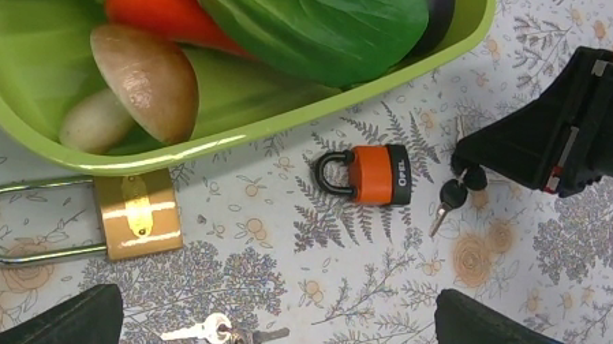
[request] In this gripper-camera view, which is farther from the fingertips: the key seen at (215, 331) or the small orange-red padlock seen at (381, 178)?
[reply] small orange-red padlock
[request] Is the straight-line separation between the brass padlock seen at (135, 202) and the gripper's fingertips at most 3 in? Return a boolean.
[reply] False
